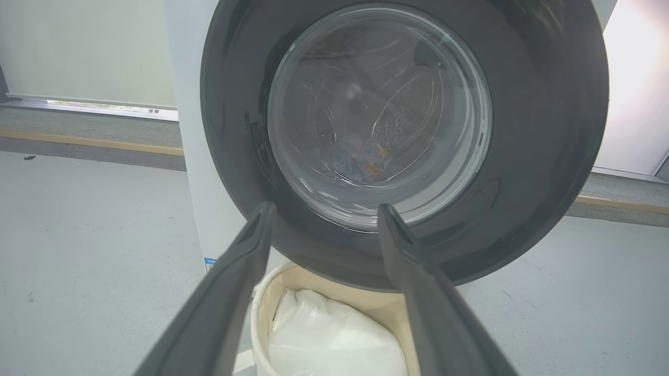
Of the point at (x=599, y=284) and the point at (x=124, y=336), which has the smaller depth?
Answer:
point at (x=124, y=336)
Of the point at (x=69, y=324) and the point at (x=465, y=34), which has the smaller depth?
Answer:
point at (x=465, y=34)
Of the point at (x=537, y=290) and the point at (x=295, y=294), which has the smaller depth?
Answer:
point at (x=295, y=294)
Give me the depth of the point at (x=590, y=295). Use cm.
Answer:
76.2
